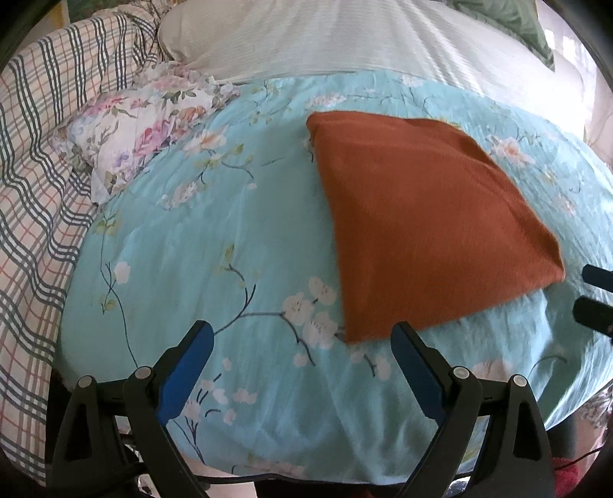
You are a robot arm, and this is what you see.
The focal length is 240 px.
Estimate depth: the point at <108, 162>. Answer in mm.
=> 310 mm.
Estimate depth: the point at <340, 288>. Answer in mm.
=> I'd estimate 178 mm.
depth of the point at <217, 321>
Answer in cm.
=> Somewhere near 17.4 cm.
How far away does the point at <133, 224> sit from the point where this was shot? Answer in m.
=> About 0.268 m from the camera.
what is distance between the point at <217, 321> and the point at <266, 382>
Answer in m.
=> Estimated: 0.062 m.
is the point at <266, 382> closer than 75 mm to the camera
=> No
